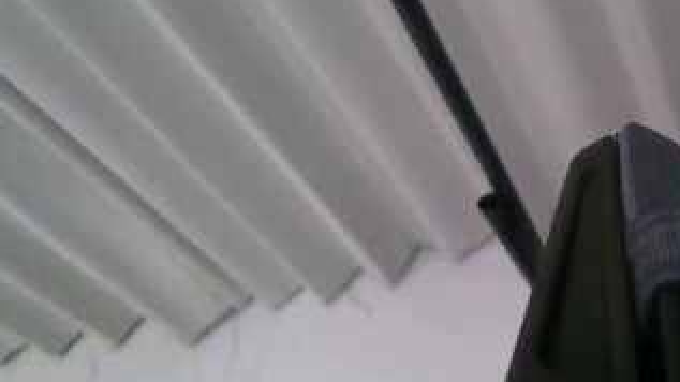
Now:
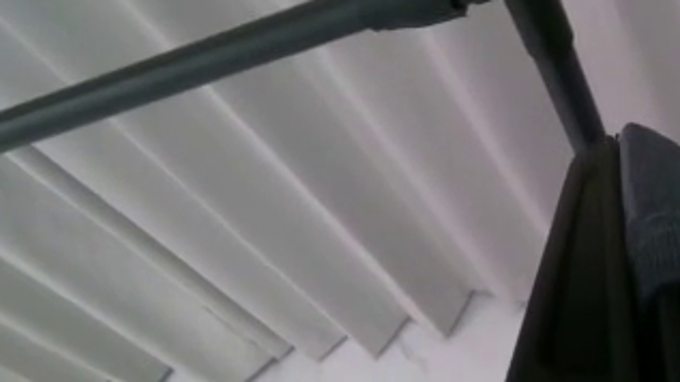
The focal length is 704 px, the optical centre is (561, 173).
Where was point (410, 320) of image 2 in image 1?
[361, 270]
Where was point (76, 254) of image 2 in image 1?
[53, 194]
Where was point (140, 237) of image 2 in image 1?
[112, 177]
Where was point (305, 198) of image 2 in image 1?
[258, 138]
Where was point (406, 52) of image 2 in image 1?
[345, 1]
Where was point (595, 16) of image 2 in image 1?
out of view
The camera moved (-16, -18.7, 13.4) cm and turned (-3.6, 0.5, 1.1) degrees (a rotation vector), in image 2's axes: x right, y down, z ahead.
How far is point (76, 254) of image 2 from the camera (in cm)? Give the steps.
Match in image 1: (53, 194)
Lens distortion: small
Corrected for the turn = (53, 194) rotated by (3.6, -0.5, -1.1) degrees = (44, 160)
Shift in y = 160 - 254 = -94 px
Pixels from centre = 160 - 173 = -13 px
Depth = (focal length × move down - pixels from centre × move ahead) / shift = (704 × (-18.7) - (-13) × 13.4) / (-94) = (-13164.8 - (-174.2)) / (-94) = -12990.6 / (-94) = 138.2 cm
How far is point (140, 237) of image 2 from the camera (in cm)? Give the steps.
Match in image 1: (112, 177)
Lens distortion: small
Corrected for the turn = (112, 177) rotated by (3.6, -0.5, -1.1) degrees = (102, 141)
Shift in y = 141 - 237 = -96 px
Pixels from centre = 141 - 173 = -32 px
Depth = (focal length × move down - pixels from centre × move ahead) / shift = (704 × (-18.7) - (-32) × 13.4) / (-96) = (-13164.8 - (-428.8)) / (-96) = -12736 / (-96) = 132.7 cm
